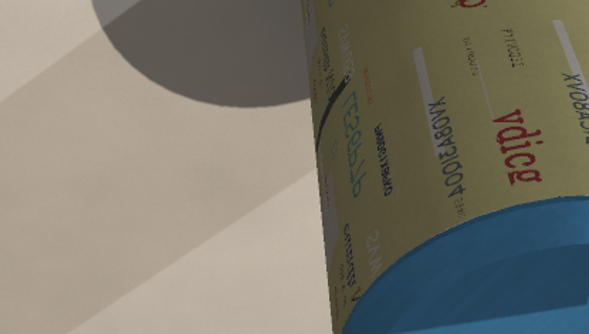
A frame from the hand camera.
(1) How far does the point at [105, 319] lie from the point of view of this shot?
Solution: 13.6 in
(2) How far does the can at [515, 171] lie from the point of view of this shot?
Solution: 6.3 in
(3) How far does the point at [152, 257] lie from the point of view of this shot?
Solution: 12.9 in
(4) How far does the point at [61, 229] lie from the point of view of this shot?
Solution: 12.6 in
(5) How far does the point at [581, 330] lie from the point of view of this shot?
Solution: 6.5 in
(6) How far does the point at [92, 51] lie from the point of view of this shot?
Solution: 11.0 in
